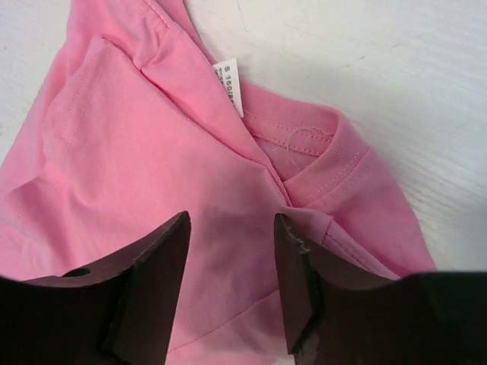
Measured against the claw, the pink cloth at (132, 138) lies left.
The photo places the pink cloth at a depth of 0.179 meters.
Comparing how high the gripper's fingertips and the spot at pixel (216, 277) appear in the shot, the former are higher.
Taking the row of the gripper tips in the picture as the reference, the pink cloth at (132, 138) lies above it.
